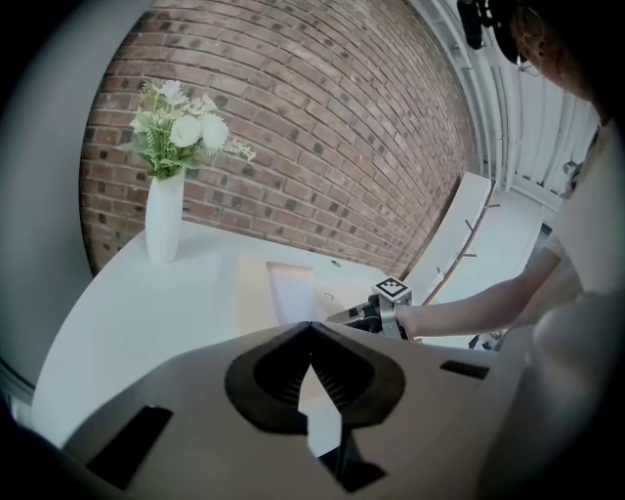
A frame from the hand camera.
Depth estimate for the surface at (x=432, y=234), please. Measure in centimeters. I'd estimate 117.0 cm.
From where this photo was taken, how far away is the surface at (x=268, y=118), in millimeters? 365 mm.
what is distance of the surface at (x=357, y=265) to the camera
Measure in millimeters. 843 mm or so.
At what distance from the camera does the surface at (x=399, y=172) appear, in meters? It's roughly 0.685 m from the lens.
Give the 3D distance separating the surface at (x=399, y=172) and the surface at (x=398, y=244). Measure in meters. Estimated: 0.550 m.
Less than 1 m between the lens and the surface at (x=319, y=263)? yes
